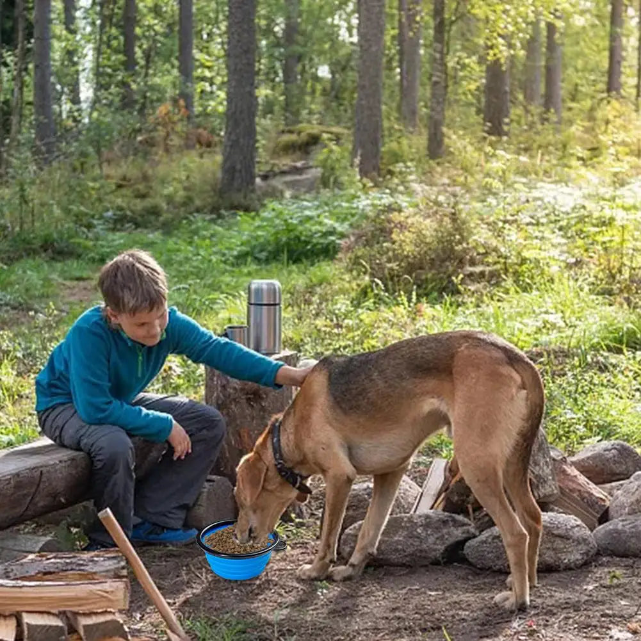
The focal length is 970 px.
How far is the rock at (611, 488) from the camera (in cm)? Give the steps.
Endpoints: (599, 485), (627, 479)
Actual size: about 17.1 cm
Apparent size = sqrt((627 - 599)^2 + (485 - 479)^2) = 29 px
Depth = focal length * actual size / apparent size = 970 * 17.1 / 29 = 572.0 cm
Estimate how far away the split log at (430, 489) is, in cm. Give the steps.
Endpoints: (443, 458), (422, 512)
Actual size: about 33.6 cm
Apparent size = sqrt((443 - 422)^2 + (512 - 458)^2) = 58 px
Depth = focal length * actual size / apparent size = 970 * 33.6 / 58 = 561.9 cm
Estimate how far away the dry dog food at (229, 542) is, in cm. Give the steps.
Endpoints: (203, 542), (274, 542)
Actual size: about 36.1 cm
Apparent size = 274 - 203 = 71 px
Depth = focal length * actual size / apparent size = 970 * 36.1 / 71 = 493.2 cm
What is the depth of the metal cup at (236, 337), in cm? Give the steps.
Endpoints: (222, 334), (247, 334)
Actual size: about 15.0 cm
Apparent size = 247 - 222 = 25 px
Depth = focal length * actual size / apparent size = 970 * 15.0 / 25 = 582.0 cm
